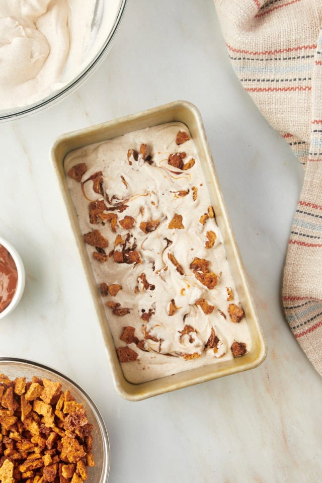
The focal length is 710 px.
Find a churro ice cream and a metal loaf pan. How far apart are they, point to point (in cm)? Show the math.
Churro ice cream: pixel (157, 253), depth ≈ 61.4 cm
Metal loaf pan: pixel (224, 225), depth ≈ 59.9 cm
Gap across the image ≈ 6.2 cm
Depth gap = 61.4 - 59.9 = 1.5 cm
Total distance = sqrt(gap across the image^2 + depth gap^2) = sqrt(6.2^2 + 1.5^2) = 6.4 cm
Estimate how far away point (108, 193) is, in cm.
61.7
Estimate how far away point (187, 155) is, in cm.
62.1
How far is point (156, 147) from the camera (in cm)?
62.3
